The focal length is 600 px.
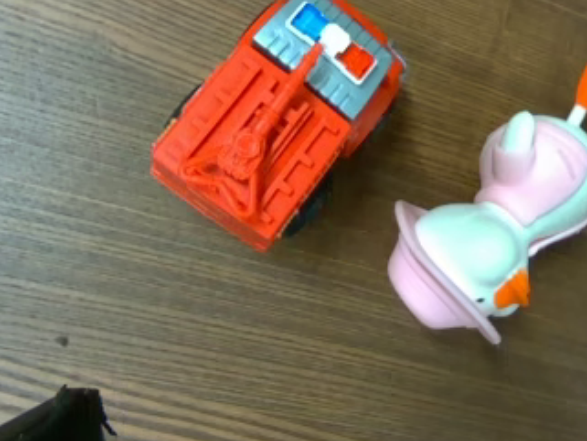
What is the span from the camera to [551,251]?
0.869 ft

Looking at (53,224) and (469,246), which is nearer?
(469,246)

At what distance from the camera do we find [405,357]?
25.4 centimetres

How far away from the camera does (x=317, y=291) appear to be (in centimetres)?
25.2

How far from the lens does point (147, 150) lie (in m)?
0.249

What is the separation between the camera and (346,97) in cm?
18.9

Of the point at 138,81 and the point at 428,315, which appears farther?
the point at 138,81

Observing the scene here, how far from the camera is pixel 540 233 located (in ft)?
0.724

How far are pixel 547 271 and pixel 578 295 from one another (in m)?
0.020

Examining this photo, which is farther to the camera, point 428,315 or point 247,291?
point 247,291

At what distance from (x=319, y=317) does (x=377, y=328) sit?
2.6 centimetres

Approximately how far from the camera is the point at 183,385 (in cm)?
24.4

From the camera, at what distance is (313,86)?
188 millimetres

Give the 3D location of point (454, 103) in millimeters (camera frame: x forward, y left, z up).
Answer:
(265, -74, 54)

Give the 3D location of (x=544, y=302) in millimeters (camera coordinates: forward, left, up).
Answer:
(263, -117, -39)

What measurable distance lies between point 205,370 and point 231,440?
3.0 centimetres

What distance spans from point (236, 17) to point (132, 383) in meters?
0.154

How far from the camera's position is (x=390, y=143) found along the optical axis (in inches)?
10.23

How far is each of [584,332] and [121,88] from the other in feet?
0.757

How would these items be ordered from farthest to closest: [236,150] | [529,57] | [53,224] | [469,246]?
[529,57]
[53,224]
[469,246]
[236,150]

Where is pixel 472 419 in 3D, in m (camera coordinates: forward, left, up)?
(0.255, -0.080, -0.089)

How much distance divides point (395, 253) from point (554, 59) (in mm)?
133

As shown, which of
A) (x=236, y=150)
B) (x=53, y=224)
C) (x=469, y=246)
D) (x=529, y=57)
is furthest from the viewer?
(x=529, y=57)
